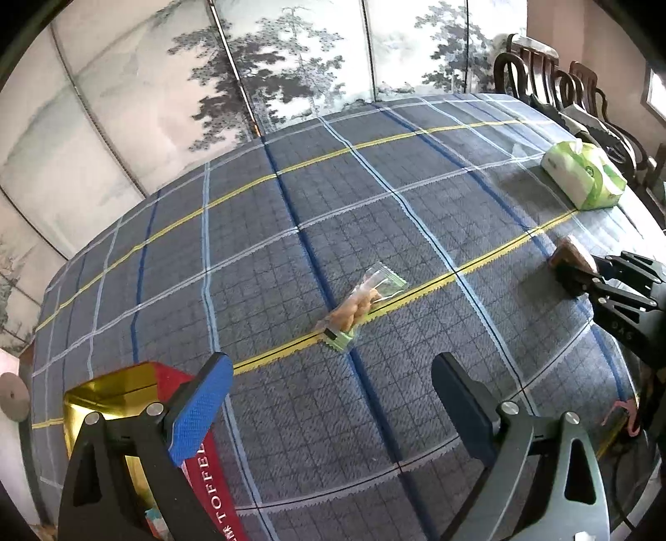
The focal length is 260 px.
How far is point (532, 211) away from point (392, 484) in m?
0.29

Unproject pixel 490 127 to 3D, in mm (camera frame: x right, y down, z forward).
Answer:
(268, -262, 312)

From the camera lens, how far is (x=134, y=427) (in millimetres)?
52

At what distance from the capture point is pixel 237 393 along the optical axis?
0.17m

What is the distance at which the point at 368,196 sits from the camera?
9.93 inches

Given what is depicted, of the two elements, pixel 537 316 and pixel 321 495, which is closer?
pixel 321 495

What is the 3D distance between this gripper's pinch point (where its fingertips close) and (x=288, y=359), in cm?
6.1

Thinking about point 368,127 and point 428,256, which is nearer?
point 428,256

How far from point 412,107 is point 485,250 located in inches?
13.05

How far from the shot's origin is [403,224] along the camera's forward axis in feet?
0.74

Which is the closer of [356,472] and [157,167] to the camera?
[356,472]

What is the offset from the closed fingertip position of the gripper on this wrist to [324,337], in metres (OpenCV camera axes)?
(-0.005, 0.004, 0.049)

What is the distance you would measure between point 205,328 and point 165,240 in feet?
0.53

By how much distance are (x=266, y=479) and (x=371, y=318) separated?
0.463 ft

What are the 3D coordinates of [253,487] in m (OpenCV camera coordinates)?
(-0.055, 0.143, 0.131)

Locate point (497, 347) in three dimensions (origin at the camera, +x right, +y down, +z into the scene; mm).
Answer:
(121, 47, 156)

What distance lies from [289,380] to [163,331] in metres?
0.14

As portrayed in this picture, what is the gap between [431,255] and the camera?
204 mm

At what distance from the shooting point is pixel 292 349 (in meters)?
0.18

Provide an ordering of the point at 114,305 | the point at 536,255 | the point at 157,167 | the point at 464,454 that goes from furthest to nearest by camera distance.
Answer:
the point at 157,167, the point at 114,305, the point at 536,255, the point at 464,454

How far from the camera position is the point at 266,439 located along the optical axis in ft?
0.49

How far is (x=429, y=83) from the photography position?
80.2 centimetres

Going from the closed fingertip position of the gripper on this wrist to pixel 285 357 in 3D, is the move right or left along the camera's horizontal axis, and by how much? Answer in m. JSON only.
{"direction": "left", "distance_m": 0.033}

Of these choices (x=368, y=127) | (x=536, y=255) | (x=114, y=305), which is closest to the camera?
(x=536, y=255)

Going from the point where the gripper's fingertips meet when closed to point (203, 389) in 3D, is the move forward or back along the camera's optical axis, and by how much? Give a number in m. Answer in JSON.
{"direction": "back", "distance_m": 0.052}

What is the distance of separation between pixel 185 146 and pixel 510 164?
89.8 cm

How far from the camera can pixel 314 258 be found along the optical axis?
22.1 centimetres
